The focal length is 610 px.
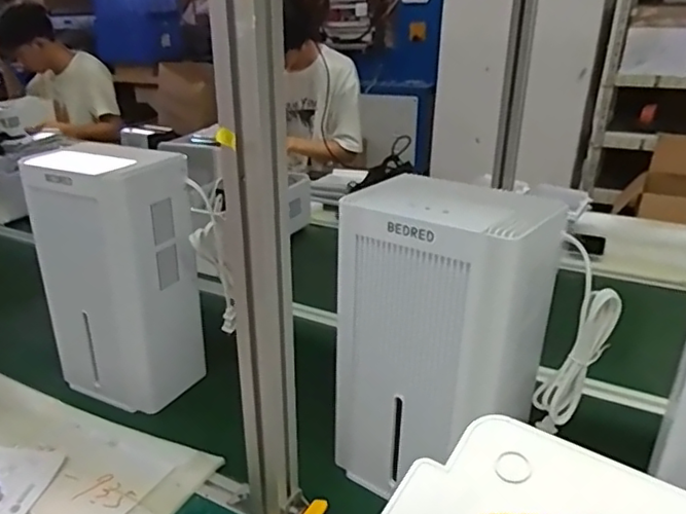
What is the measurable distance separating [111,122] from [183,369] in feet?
7.032

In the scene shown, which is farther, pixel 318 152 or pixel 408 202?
pixel 318 152

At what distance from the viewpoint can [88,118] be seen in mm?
2690

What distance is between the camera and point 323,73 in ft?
6.651

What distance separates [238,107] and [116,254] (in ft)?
1.283

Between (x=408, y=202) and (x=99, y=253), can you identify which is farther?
(x=99, y=253)

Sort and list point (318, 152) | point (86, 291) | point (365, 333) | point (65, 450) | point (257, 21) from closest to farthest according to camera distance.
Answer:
point (257, 21) < point (365, 333) < point (65, 450) < point (86, 291) < point (318, 152)

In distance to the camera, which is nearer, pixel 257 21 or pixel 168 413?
pixel 257 21

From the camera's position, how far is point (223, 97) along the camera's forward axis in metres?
0.480

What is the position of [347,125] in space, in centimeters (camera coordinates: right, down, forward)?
(0.7, -43.6, 208.7)

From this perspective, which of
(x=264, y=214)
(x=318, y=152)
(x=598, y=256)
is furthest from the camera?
(x=318, y=152)

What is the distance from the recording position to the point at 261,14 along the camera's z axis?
445mm

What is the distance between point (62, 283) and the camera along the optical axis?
0.830 m

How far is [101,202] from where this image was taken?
738mm

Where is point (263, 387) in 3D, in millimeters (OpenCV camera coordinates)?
(-78, 128, 581)

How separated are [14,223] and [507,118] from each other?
130.9 centimetres

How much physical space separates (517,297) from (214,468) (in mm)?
426

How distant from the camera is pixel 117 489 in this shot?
69.0 cm

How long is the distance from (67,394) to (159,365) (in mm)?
186

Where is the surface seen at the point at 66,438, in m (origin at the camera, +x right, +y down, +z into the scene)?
(-0.371, 0.242, 0.763)

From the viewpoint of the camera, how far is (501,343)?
1.890 ft

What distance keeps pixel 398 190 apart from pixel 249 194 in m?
0.198

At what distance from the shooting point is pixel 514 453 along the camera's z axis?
0.212 m
